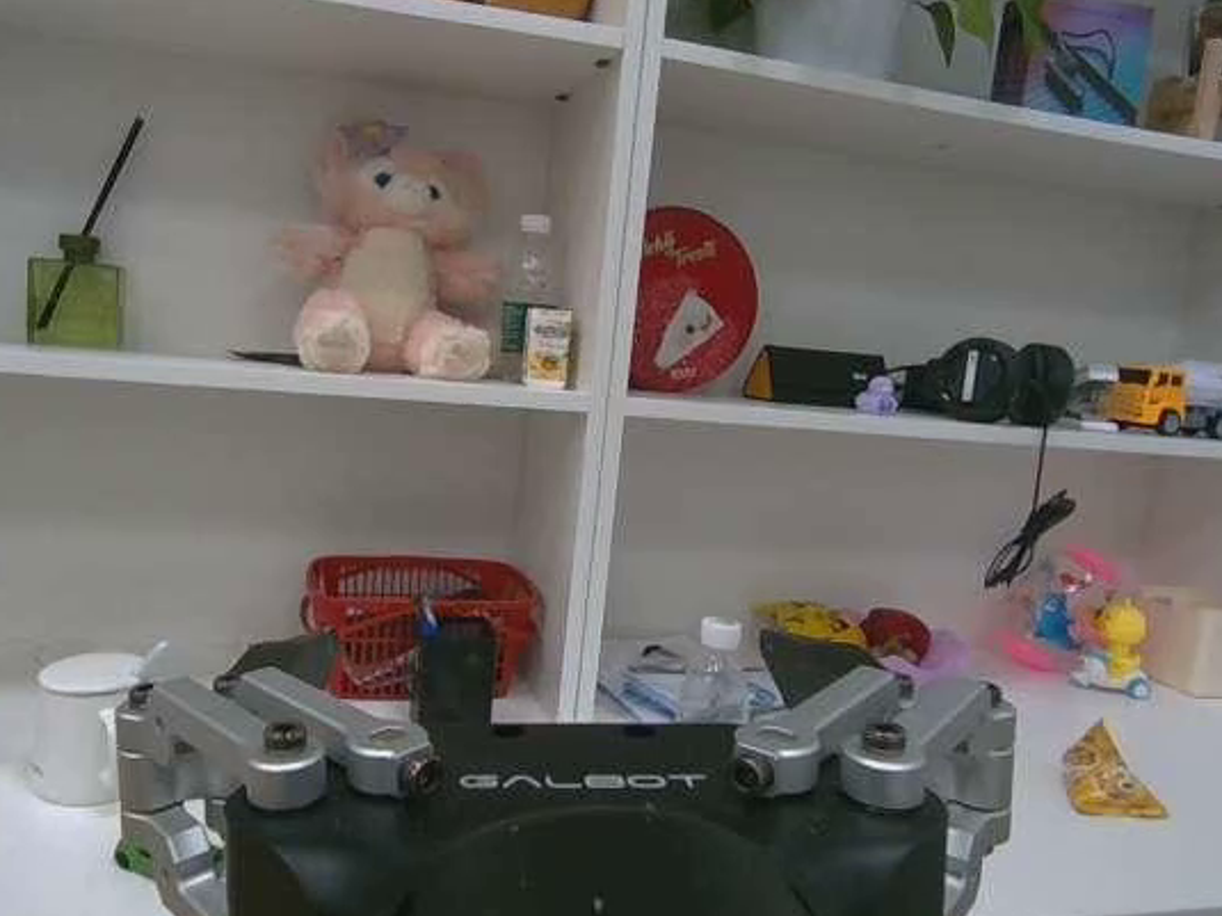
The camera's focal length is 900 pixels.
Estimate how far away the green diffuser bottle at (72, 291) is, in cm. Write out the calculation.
Real size ≈ 9.4 cm
Edges: (28, 291), (122, 291)
Size in pixels = 122 - 28 = 94 px
Distance from the camera = focal length * real size / size in pixels = 900 * 9.4 / 94 = 90.0 cm
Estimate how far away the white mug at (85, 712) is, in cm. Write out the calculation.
Real size ≈ 11.5 cm
Edges: (74, 804), (93, 655)
Size in pixels = sqrt((93 - 74)^2 + (804 - 655)^2) = 150 px
Distance from the camera = focal length * real size / size in pixels = 900 * 11.5 / 150 = 69.0 cm
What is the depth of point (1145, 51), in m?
1.05
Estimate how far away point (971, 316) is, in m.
1.24
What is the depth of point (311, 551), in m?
1.07
